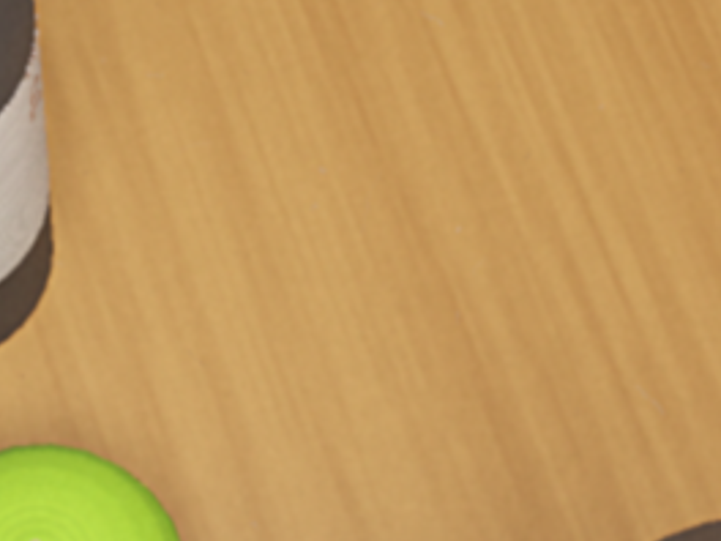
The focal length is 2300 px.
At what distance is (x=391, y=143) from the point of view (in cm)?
56.0

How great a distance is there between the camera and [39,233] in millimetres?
504

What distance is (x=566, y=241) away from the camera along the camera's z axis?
556mm

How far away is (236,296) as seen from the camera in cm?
54.2
